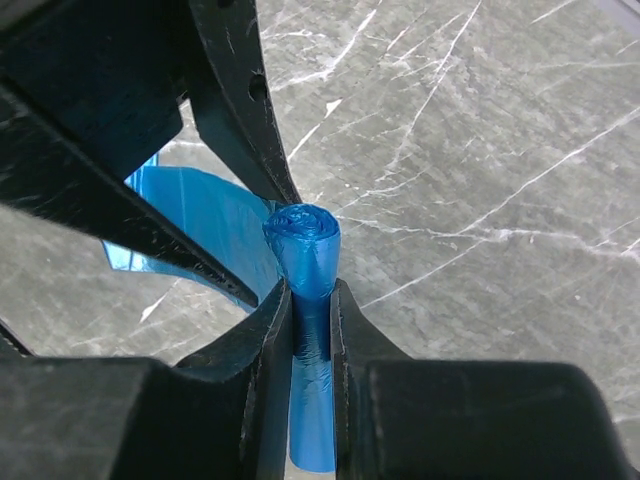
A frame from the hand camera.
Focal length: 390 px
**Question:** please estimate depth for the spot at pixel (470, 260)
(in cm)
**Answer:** approximately 42.1 centimeters

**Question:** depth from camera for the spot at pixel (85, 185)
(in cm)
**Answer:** approximately 10.3 centimeters

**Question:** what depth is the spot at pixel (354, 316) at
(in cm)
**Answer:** approximately 10.4 centimeters

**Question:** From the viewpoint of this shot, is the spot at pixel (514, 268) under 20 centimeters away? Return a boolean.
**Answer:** false

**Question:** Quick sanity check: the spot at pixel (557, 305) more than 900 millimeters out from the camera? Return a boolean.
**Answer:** false

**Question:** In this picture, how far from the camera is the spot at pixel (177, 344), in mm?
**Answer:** approximately 419 millimeters

